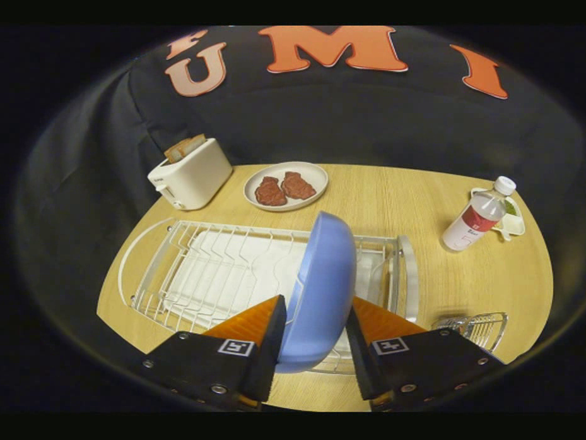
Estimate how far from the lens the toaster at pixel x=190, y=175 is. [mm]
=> 415 millimetres
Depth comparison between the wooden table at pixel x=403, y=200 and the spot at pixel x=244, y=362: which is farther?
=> the wooden table at pixel x=403, y=200
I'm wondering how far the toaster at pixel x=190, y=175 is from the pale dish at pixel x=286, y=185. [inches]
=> 8.7 inches
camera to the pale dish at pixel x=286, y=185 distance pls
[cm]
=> 45.0 centimetres
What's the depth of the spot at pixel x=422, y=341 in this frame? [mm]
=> 62 millimetres
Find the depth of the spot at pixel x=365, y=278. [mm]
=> 285 millimetres
